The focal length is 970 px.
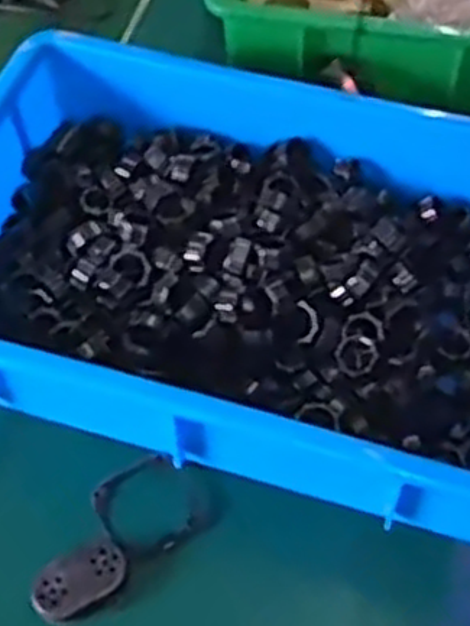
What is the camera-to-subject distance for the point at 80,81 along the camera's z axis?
2.405 feet

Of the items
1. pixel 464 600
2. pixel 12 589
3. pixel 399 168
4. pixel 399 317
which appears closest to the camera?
pixel 12 589

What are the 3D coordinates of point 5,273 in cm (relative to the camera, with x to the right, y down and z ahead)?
(-15.7, -2.7, 66.5)

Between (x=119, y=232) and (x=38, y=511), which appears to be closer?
(x=38, y=511)

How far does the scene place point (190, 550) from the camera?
22.73 inches

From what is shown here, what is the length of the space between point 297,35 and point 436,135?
144 millimetres

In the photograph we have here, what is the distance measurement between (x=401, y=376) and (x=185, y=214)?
178 mm

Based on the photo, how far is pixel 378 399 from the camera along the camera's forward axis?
0.60 meters

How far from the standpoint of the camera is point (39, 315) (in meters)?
0.62

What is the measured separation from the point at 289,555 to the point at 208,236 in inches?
8.17

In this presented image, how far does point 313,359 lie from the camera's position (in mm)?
615

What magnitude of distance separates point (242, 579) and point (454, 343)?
8.02 inches

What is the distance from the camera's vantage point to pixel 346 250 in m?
0.65

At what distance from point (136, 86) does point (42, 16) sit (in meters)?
0.20

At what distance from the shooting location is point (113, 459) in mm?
610

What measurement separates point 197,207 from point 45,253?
109 millimetres

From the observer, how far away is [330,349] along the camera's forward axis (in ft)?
2.01

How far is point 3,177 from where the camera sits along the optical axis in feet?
2.31

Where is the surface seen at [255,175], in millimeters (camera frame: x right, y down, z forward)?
(15, -99, 695)

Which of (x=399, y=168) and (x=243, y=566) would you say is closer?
(x=243, y=566)

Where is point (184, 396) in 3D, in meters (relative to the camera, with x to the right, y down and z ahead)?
(-0.028, 0.046, 0.537)

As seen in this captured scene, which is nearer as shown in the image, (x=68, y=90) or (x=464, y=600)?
(x=68, y=90)

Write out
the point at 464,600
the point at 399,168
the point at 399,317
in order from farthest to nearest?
the point at 464,600
the point at 399,168
the point at 399,317
